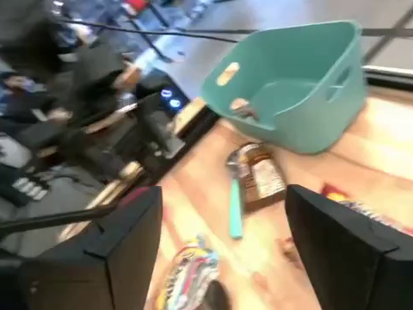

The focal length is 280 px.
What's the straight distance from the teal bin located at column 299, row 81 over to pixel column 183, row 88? About 267.1 centimetres
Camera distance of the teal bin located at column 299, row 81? About 57.2 centimetres
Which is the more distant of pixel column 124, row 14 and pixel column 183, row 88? Pixel column 124, row 14
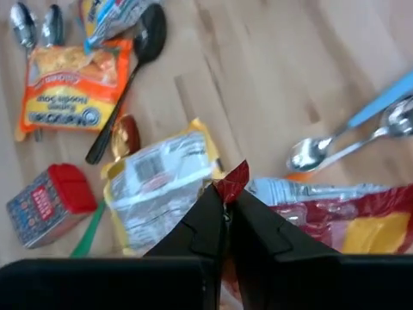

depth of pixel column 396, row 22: About 26.7 centimetres
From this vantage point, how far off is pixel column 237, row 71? About 30.9 centimetres
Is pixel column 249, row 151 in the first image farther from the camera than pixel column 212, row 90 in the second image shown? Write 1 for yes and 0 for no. 1
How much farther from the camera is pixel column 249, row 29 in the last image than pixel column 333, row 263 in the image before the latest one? 23.3 centimetres
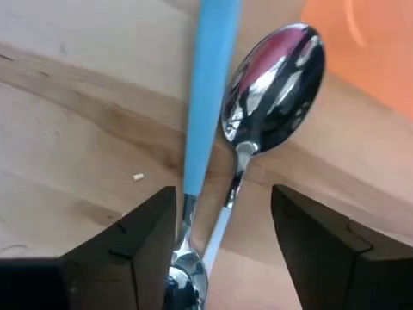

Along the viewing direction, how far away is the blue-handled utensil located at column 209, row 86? About 10.7 centimetres
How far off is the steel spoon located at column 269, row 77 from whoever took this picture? About 10.2 centimetres
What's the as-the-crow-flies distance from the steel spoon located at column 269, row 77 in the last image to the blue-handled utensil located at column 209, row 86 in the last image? About 2.3 centimetres
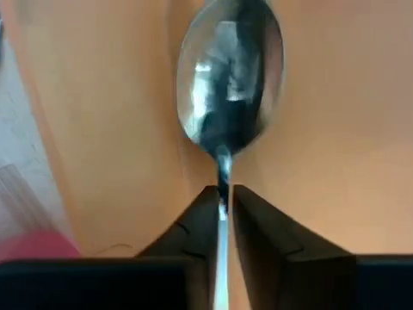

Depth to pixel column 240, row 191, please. About 10.0 centimetres
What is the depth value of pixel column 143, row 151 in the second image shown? About 29.0 centimetres
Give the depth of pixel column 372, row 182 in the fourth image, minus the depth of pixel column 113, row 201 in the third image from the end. -18.0 centimetres
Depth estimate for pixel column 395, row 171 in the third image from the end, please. About 25.5 centimetres
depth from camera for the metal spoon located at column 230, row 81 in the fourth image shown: About 9.4 centimetres
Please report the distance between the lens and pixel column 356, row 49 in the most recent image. About 9.8 centimetres
